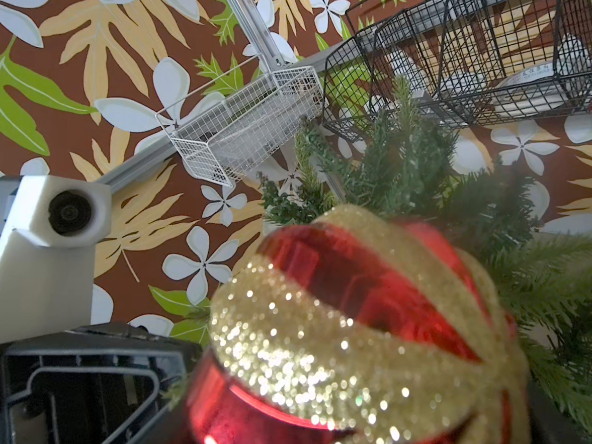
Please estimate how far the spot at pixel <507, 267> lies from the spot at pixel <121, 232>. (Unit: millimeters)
645
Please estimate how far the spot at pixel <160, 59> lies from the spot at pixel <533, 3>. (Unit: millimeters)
624
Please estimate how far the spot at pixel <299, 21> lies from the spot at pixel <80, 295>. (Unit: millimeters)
614
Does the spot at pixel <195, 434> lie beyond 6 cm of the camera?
yes
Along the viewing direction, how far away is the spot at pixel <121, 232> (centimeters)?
66.8
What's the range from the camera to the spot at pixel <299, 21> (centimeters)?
64.8
